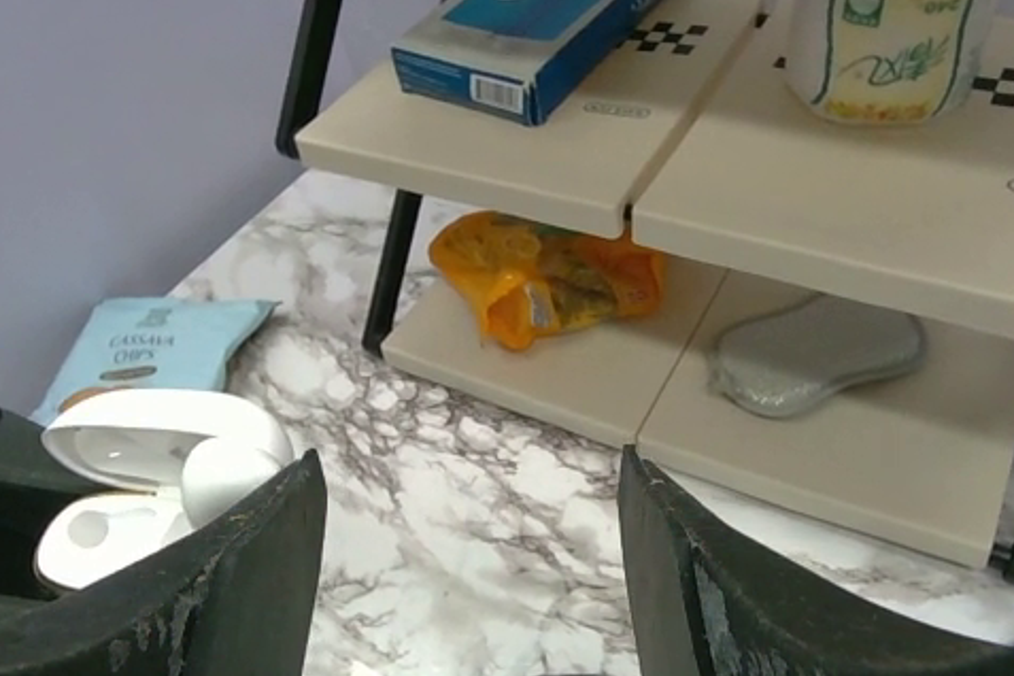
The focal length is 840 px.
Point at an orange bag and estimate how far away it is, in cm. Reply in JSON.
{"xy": [532, 281], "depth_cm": 61.5}
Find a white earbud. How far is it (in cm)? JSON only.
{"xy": [222, 470], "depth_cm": 14.6}
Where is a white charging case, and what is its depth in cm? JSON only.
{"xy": [122, 438], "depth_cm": 16.0}
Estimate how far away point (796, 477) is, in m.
0.549
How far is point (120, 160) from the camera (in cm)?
77.9
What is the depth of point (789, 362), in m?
0.595
